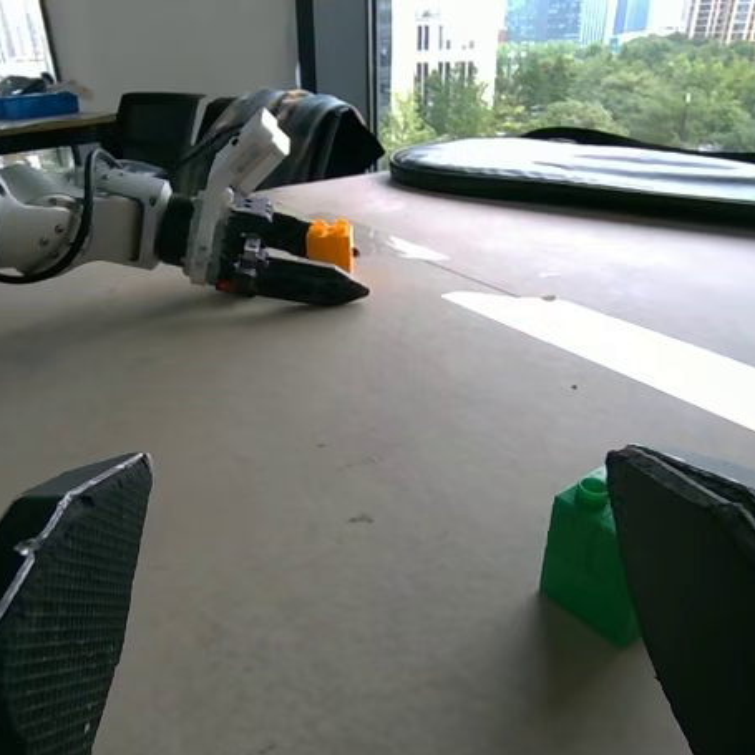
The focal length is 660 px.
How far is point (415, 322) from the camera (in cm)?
41.4
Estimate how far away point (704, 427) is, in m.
0.287
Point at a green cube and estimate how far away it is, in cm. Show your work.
Location: (584, 579)
Edge pixels: (564, 489), (594, 629)
Apparent span = sqrt((594 - 564)^2 + (629 - 489)^2) = 143 px
Physical span: about 4.3 cm
Distance from the camera = focal length * physical span / apparent span = 660 * 4.3 / 143 = 19.8 cm
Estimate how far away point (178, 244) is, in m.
0.441
